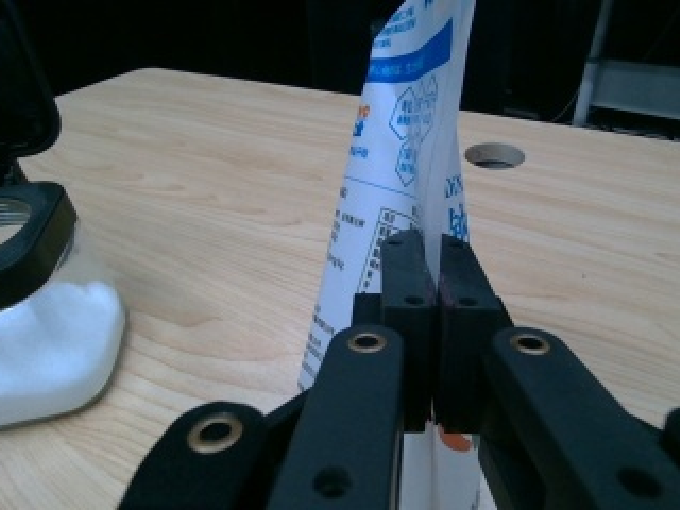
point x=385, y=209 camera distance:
5in
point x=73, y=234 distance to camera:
9in
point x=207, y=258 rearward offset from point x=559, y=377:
9in
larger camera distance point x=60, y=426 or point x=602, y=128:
point x=602, y=128
